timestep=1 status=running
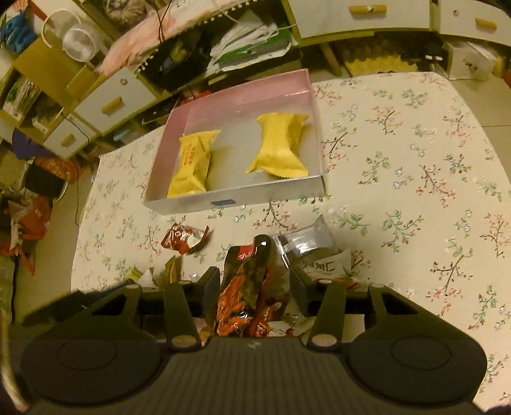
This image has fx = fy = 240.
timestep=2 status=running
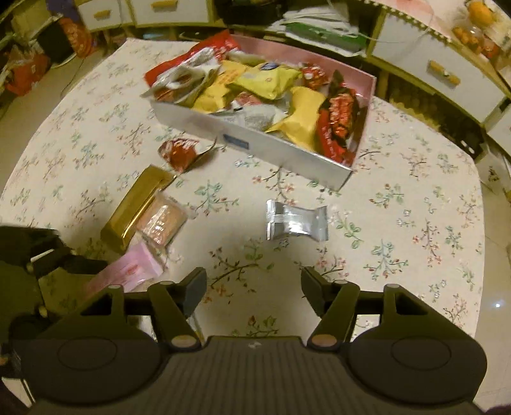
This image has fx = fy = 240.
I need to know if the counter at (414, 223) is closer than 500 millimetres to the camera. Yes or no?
yes
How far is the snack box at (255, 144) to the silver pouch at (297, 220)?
91 millimetres
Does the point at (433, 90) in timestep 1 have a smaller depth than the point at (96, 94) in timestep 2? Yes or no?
yes
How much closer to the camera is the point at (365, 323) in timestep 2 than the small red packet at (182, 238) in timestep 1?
91 millimetres
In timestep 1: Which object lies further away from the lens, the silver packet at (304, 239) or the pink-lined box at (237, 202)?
the pink-lined box
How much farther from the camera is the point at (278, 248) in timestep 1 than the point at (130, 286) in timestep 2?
64 millimetres
